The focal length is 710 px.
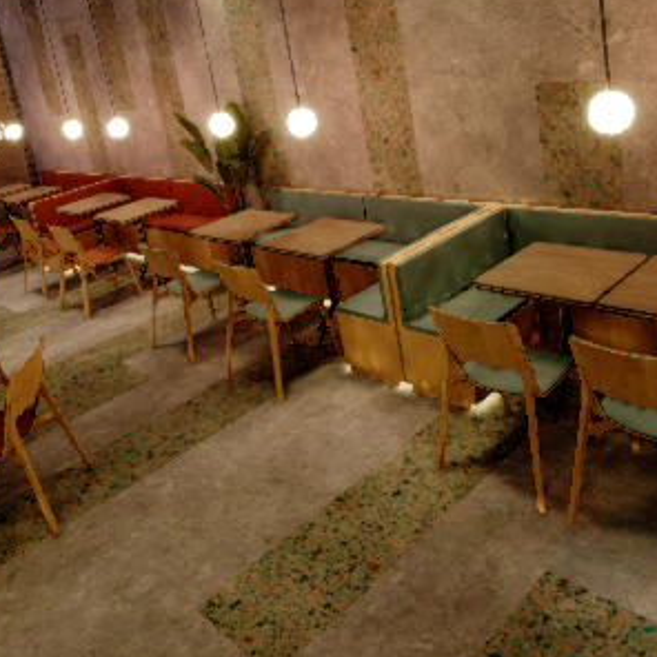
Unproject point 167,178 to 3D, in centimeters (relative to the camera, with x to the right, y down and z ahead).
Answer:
(-185, -173, 782)

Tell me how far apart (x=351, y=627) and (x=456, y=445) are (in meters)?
1.20

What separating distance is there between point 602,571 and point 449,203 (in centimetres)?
272

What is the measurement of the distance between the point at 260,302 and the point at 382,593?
2219mm

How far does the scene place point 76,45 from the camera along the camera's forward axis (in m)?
8.13

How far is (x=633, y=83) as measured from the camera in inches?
153

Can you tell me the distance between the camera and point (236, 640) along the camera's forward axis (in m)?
3.00

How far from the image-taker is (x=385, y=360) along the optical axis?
450cm

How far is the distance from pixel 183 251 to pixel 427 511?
4488mm

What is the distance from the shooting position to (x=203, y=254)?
22.7 ft

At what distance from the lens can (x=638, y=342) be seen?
4.05 metres

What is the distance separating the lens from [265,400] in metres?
4.61

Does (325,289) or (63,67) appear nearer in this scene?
(325,289)

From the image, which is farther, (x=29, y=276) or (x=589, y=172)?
(x=29, y=276)

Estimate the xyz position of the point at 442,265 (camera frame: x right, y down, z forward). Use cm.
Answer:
(68, -42, 435)

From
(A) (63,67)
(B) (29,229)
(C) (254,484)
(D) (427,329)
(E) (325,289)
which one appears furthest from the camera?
(A) (63,67)

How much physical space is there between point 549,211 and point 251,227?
2.20 m

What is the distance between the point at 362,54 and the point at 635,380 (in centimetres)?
335

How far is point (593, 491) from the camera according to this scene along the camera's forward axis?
11.2 feet

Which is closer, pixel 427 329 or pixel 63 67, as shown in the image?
pixel 427 329

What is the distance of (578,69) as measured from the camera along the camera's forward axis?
405cm

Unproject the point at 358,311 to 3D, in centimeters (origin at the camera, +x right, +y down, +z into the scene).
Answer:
(17, -14, 449)

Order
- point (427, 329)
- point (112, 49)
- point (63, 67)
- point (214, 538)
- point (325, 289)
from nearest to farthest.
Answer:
point (214, 538) → point (427, 329) → point (325, 289) → point (112, 49) → point (63, 67)
